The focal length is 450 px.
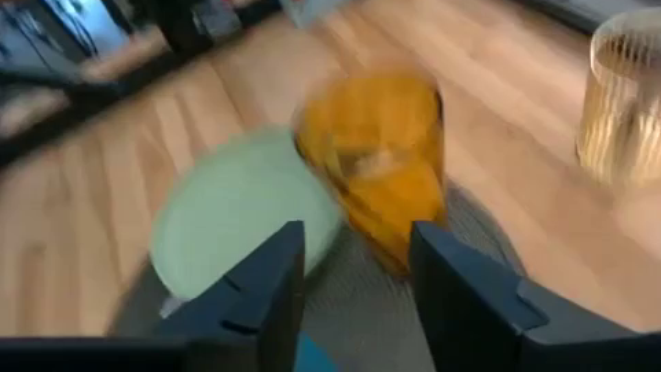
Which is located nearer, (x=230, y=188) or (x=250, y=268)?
(x=250, y=268)

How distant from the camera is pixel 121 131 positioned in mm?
634

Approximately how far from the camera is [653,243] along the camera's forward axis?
0.337 metres

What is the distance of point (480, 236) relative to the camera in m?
0.379

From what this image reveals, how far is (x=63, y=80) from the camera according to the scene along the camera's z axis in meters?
0.637

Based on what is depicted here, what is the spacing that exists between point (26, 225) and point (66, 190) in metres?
0.063

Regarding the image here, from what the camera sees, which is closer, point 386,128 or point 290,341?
point 290,341

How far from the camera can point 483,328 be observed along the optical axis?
0.238 feet

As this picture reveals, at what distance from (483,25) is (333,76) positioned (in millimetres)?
191

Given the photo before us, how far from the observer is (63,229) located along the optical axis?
0.540 meters

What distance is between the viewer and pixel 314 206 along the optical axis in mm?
443

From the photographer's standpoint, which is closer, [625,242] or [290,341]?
[290,341]

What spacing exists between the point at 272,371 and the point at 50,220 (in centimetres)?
59.8

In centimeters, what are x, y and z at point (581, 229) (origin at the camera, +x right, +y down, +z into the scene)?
(19.7, 3.4, 35.9)

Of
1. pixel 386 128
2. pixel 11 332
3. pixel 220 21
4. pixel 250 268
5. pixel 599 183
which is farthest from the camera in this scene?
pixel 220 21

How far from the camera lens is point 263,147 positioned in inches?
20.36

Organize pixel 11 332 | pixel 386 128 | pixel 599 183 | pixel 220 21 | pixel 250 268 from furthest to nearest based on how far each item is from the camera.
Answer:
pixel 220 21, pixel 11 332, pixel 599 183, pixel 386 128, pixel 250 268

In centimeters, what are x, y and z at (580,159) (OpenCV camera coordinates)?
(21.8, -2.3, 39.6)

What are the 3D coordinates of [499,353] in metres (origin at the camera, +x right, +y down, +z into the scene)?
(0.025, 0.025, 0.068)

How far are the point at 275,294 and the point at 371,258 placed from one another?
0.331m

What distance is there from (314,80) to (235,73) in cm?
13.3

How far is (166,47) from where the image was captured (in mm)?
697

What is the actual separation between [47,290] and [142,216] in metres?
0.124
